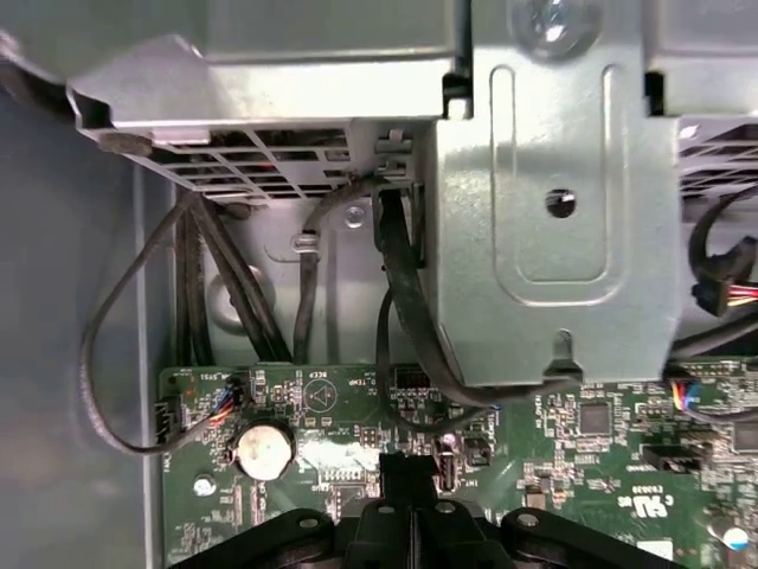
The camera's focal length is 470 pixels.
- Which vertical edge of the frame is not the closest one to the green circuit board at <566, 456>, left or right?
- left
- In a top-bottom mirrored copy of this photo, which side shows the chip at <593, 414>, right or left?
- right
